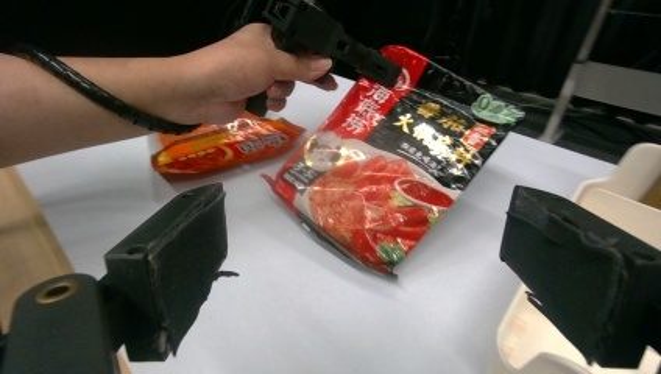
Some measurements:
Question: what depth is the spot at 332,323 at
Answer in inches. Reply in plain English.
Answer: I'd say 9.9 inches.

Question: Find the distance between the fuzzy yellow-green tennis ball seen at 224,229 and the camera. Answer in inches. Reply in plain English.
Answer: I can't answer that: there isn't a fuzzy yellow-green tennis ball in the photo.

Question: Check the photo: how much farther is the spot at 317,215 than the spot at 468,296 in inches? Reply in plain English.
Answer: Just about 1.6 inches.

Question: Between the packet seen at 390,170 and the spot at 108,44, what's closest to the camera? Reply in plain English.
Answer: the packet seen at 390,170

